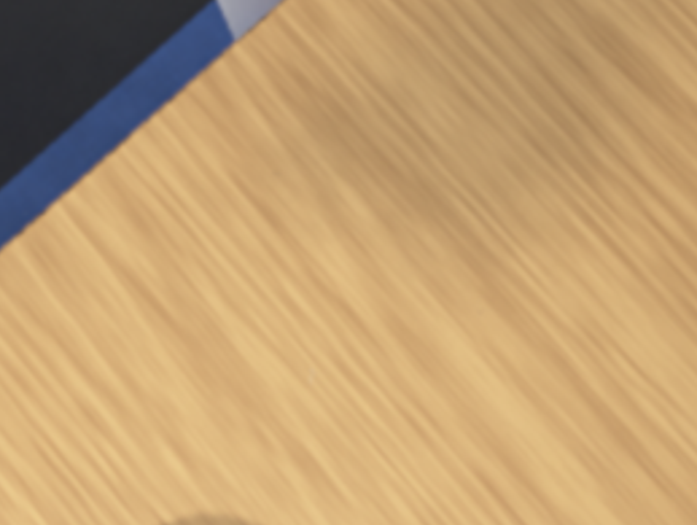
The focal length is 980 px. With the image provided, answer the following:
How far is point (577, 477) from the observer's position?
0.358m

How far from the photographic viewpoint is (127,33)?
1.043 m

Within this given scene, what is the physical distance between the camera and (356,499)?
0.360m

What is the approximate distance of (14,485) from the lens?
0.365 metres

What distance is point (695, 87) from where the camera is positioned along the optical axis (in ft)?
1.230

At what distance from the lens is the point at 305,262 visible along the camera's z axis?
37.2 cm

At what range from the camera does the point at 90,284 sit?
0.375 metres
